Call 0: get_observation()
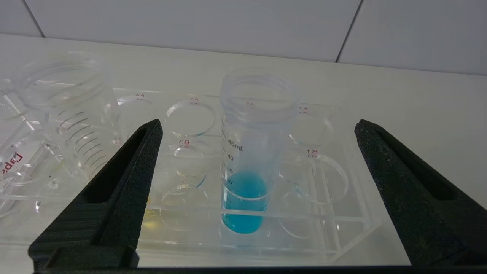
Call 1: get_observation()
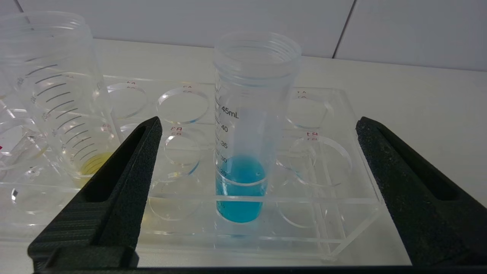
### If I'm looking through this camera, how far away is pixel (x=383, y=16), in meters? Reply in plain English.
It's about 0.313 meters away.

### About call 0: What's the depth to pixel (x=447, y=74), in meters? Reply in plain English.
Roughly 0.361 meters from the viewpoint.

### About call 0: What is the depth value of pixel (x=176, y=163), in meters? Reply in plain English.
It's 0.218 meters away.

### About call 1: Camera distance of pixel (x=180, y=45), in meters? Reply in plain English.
Looks like 0.325 meters.

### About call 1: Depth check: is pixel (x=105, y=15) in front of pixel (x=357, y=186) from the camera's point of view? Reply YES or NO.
NO

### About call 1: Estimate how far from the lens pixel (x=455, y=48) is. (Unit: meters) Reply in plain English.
I'd say 0.337 meters.

